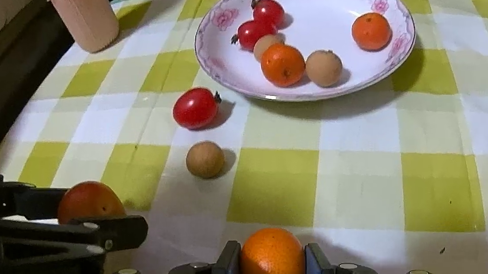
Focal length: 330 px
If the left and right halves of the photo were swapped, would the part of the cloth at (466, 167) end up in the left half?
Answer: yes
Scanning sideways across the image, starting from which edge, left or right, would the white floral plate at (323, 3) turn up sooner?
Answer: right
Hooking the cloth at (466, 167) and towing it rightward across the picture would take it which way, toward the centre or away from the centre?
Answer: away from the centre
